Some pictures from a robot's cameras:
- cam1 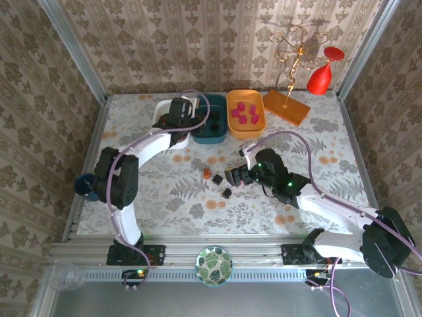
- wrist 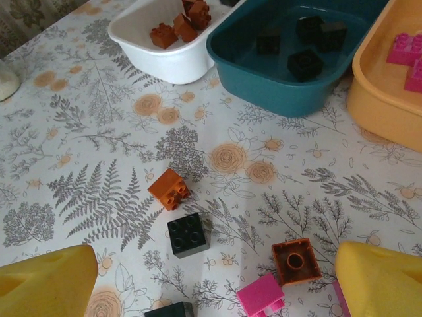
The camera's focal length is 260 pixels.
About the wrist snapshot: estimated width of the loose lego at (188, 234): 33 millimeters
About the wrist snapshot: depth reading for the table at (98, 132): 348 millimeters
